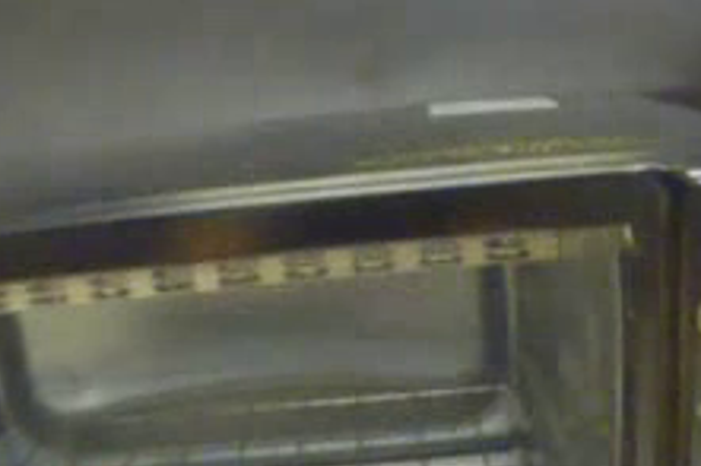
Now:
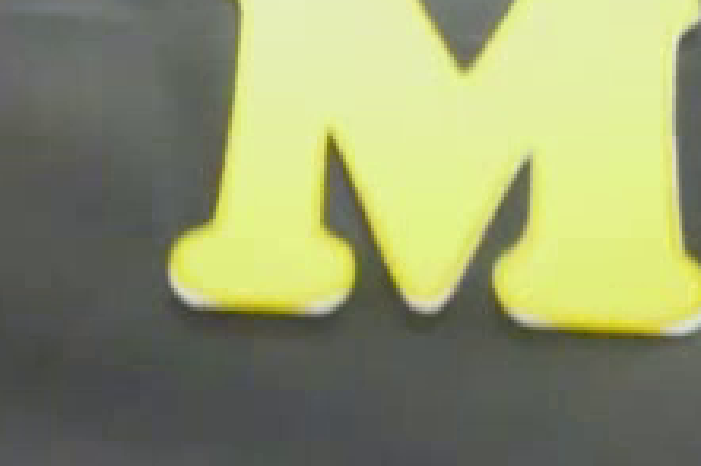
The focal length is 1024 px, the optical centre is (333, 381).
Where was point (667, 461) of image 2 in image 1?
out of view
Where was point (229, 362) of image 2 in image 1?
out of view
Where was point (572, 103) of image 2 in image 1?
out of view
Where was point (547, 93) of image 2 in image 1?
out of view
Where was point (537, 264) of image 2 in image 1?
out of view
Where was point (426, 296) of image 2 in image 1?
out of view
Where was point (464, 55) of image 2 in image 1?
out of view
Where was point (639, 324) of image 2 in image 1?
out of view
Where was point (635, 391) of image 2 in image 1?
out of view
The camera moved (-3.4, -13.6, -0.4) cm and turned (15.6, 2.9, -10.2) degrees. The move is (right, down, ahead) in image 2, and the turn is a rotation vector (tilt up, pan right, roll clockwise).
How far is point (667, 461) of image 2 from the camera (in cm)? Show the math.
Same point in image 1: out of view, so can't triangulate
Depth ≈ 62.5 cm
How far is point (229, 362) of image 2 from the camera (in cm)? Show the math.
Same point in image 1: out of view, so can't triangulate
Depth ≈ 61.8 cm
